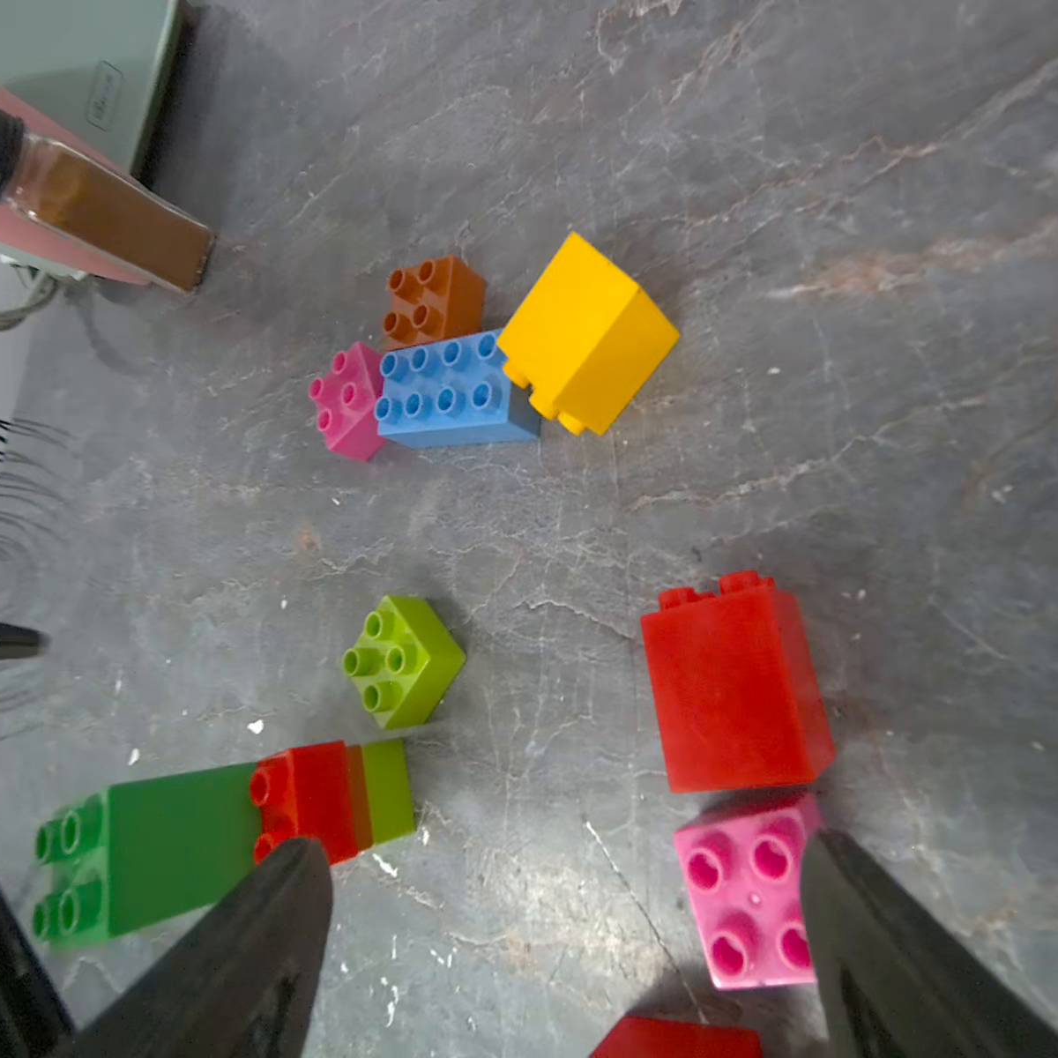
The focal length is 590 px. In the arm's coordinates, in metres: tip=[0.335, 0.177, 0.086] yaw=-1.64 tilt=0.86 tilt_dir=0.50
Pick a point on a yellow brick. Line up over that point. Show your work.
Yellow brick: at (589, 336)
Going straight down, the gripper lands at: (718, 791)
Gap right in the image ≈ -0.019 m
Gap up in the image ≈ 0.114 m
Image right, in the arm's axes = (cos(yaw), sin(yaw)) = (cos(-1.64), sin(-1.64)) = (-0.069, -0.998)
Image up, in the arm's axes = (-sin(yaw), cos(yaw)) = (0.998, -0.069)
Move = gap right × image right + gap up × image up = -0.019 × (-0.069, -0.998) + 0.114 × (0.998, -0.069) = (0.115, 0.011) m
Goal = tip + move = (0.335, 0.177) + (0.115, 0.011) = (0.450, 0.188) m
Length of the move = √(0.115² + 0.011²) = 0.116 m
Lined up to begin with (within 0.02 m)? 0.116 ≥ 0.02, so no
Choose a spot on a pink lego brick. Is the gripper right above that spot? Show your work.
Pink lego brick: at (741, 850)
Going straight down, the gripper lands at: (718, 791)
Gap right in the image ≈ 0.011 m
Gap up in the image ≈ -0.008 m
Image right, in the arm's axes = (cos(yaw), sin(yaw)) = (cos(-1.64), sin(-1.64)) = (-0.069, -0.998)
Image up, in the arm's axes = (-sin(yaw), cos(yaw)) = (0.998, -0.069)
Move = gap right × image right + gap up × image up = 0.011 × (-0.069, -0.998) + (-0.008) × (0.998, -0.069) = (-0.009, -0.010) m
Goal = tip + move = (0.335, 0.177) + (-0.009, -0.010) = (0.326, 0.167) m
Length of the move = √((-0.009)² + (-0.010)²) = 0.013 m
Lined up (within 0.02 m)? 0.013 < 0.02, so yes
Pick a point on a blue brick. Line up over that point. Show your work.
Blue brick: at (448, 398)
Going straight down, the gripper lands at: (718, 791)
Gap right in the image ≈ -0.083 m
Gap up in the image ≈ 0.116 m
Image right, in the arm's axes = (cos(yaw), sin(yaw)) = (cos(-1.64), sin(-1.64)) = (-0.069, -0.998)
Image up, in the arm's axes = (-sin(yaw), cos(yaw)) = (0.998, -0.069)
Move = gap right × image right + gap up × image up = -0.083 × (-0.069, -0.998) + 0.116 × (0.998, -0.069) = (0.121, 0.075) m
Goal = tip + move = (0.335, 0.177) + (0.121, 0.075) = (0.456, 0.252) m
Length of the move = √(0.121² + 0.075²) = 0.142 m
Lined up to begin with (within 0.02 m)? 0.142 ≥ 0.02, so no
